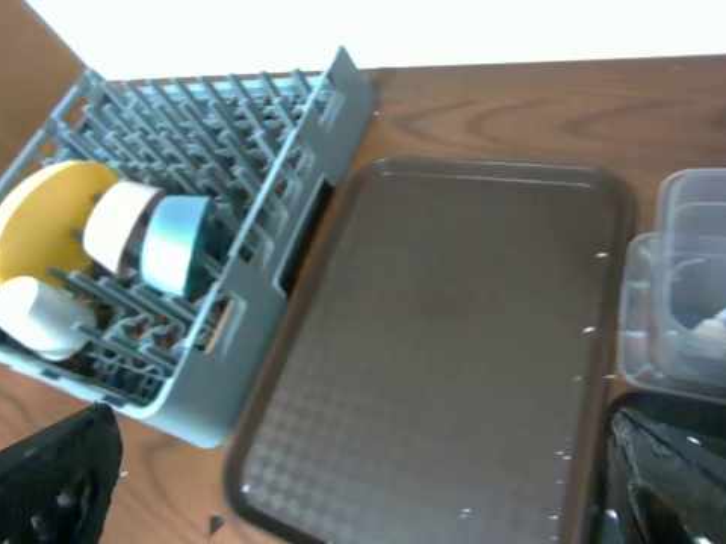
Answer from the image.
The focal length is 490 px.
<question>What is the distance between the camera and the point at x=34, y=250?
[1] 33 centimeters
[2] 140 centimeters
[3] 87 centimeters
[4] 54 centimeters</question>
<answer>[4]</answer>
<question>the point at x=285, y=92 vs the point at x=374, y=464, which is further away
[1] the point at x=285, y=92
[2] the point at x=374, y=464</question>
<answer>[1]</answer>
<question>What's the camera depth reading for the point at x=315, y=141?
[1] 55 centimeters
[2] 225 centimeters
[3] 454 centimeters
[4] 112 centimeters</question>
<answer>[1]</answer>
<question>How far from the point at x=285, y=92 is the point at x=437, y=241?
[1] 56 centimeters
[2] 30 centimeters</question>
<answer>[2]</answer>
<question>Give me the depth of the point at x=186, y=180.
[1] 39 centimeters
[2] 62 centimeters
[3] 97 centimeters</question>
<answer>[2]</answer>
